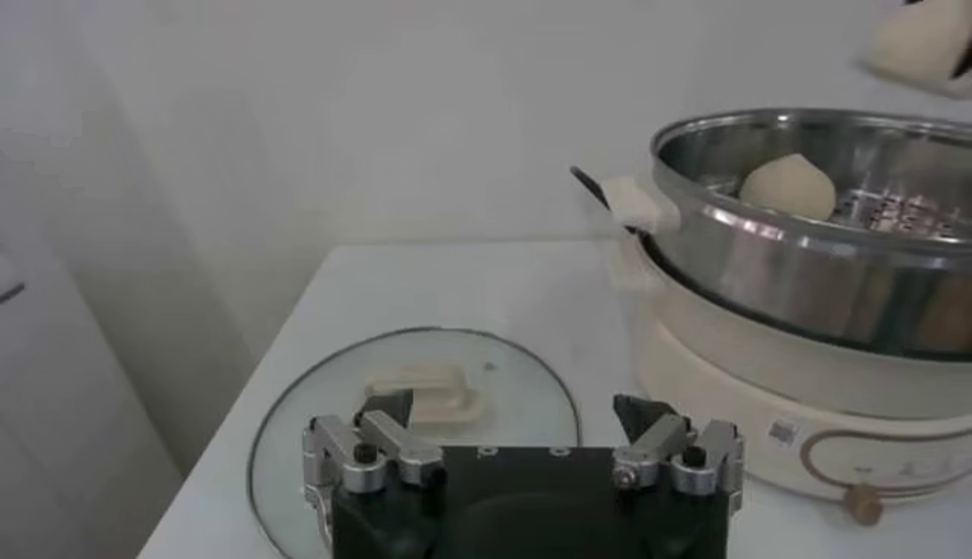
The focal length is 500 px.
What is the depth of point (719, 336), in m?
0.37
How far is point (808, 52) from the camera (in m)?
0.60
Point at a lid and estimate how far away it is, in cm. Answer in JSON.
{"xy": [521, 410], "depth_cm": 46.4}
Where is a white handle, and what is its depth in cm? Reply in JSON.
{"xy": [643, 208], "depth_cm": 37.7}
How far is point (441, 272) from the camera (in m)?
0.68
